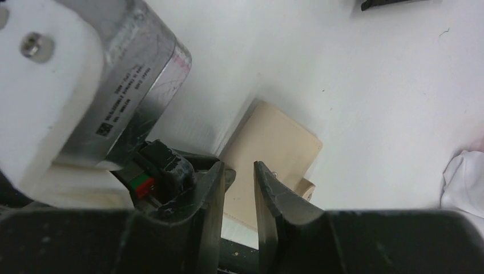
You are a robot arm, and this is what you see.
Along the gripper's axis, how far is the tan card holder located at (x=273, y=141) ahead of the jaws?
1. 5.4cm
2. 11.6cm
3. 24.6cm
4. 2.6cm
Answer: 1
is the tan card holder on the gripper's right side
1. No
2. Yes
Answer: 2
